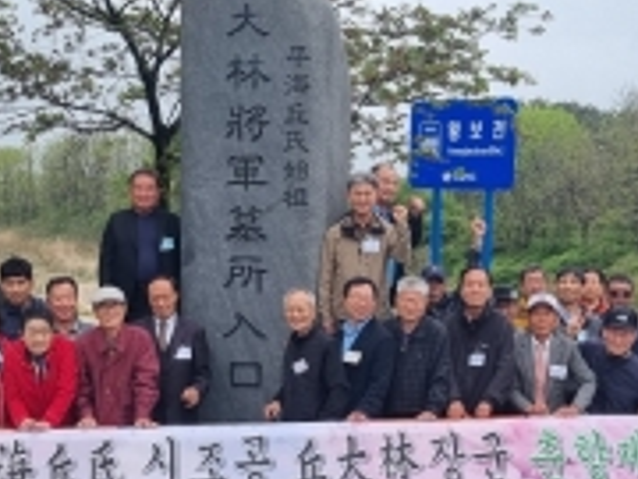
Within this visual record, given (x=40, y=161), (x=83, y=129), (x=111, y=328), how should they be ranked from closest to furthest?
(x=111, y=328) < (x=83, y=129) < (x=40, y=161)

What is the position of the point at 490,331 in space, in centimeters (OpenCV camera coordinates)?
(98, 53, 850)

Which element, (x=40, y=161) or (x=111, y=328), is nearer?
(x=111, y=328)

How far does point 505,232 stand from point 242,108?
27.7 meters

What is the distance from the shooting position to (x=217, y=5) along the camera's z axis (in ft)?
30.6

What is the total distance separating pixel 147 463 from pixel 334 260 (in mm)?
2186

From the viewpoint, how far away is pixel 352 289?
8.51 m

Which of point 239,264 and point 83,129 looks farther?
point 83,129

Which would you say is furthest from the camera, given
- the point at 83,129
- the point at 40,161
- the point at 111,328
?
the point at 40,161

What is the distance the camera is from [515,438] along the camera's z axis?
7.91m

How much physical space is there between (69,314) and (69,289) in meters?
0.14

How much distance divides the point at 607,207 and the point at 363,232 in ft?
79.9

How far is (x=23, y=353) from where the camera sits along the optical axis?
808 cm

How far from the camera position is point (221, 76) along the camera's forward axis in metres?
9.28

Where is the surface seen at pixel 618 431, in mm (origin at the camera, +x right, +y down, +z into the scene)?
(1626, 1040, 8058)

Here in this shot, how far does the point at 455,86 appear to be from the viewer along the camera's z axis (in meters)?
15.5

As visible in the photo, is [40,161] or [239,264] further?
[40,161]

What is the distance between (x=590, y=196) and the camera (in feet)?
110

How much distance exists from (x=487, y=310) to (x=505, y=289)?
223 centimetres

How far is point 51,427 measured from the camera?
7782mm

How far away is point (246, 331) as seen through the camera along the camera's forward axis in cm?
924

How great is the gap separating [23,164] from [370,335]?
83.6 ft

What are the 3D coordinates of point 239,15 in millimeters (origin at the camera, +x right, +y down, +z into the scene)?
(-493, -1373, 9283)
